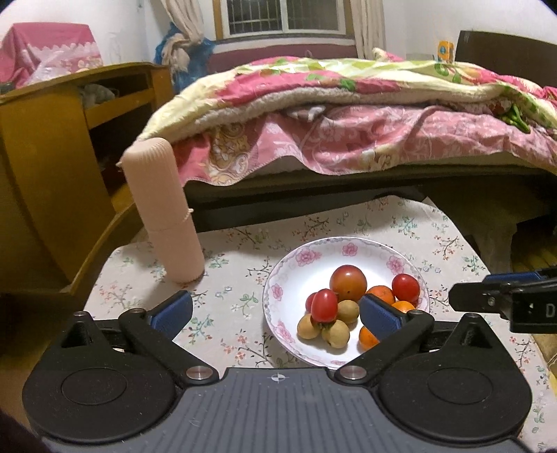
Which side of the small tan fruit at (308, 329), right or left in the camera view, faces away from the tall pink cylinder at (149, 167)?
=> right
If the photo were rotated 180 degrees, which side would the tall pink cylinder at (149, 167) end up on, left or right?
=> right
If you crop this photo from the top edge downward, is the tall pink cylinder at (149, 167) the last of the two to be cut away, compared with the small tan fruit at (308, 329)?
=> no
